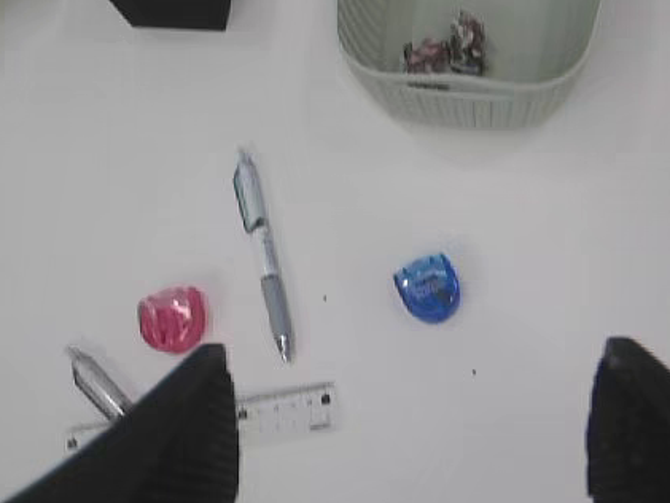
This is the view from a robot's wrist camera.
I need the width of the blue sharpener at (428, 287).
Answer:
Approximately 3.7cm.
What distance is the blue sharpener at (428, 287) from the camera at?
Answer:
Approximately 47.2cm.
